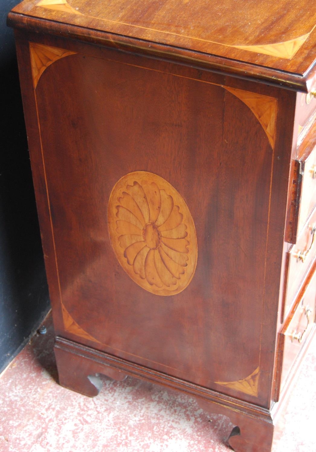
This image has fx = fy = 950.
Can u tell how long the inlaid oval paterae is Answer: around 19 centimeters
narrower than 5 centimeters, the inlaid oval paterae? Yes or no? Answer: no
